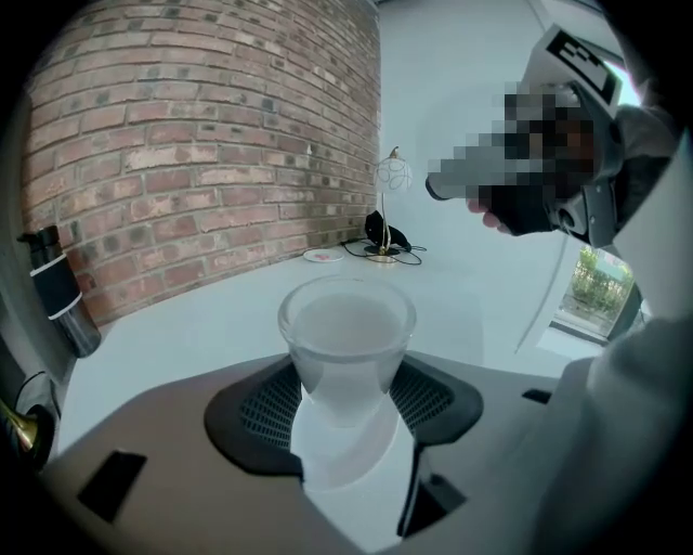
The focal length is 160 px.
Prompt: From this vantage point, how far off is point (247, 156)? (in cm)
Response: 35.0

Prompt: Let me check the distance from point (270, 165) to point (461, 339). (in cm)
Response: 64.3

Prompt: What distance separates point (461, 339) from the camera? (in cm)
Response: 24.4

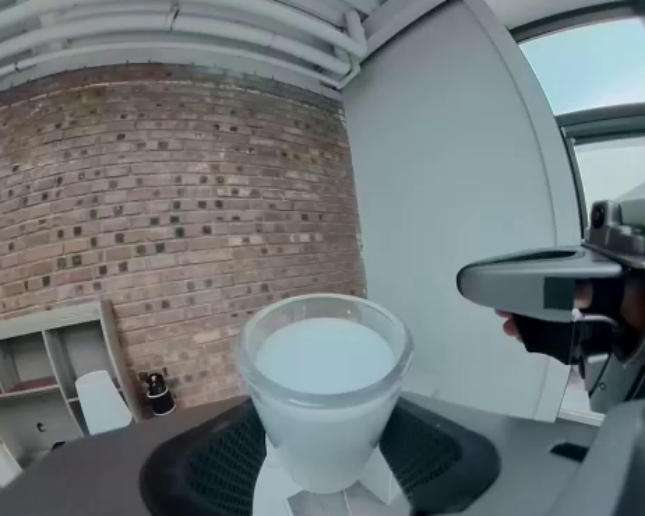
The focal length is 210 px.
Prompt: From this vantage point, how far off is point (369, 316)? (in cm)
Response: 7.3

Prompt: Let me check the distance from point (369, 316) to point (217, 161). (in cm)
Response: 109.0

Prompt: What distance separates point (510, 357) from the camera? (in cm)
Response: 72.6

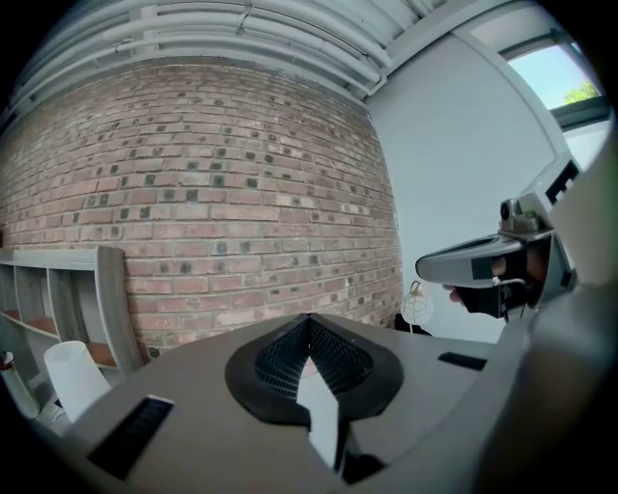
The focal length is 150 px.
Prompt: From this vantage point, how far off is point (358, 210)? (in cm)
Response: 72.1

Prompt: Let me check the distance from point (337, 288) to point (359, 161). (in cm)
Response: 73.5

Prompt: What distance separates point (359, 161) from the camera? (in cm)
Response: 77.8

